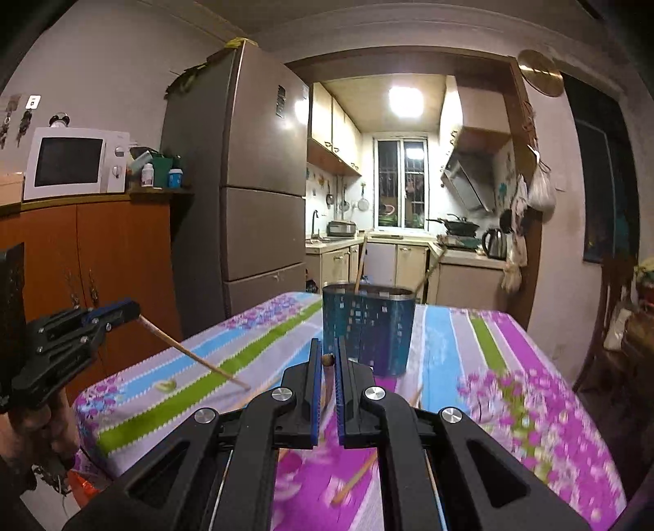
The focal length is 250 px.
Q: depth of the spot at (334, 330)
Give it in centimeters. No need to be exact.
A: 40cm
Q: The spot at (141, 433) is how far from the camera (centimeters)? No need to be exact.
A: 21cm
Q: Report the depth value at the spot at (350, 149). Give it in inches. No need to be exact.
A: 108in
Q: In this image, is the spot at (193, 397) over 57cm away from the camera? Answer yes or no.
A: no
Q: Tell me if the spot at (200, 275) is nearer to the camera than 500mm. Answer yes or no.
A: no
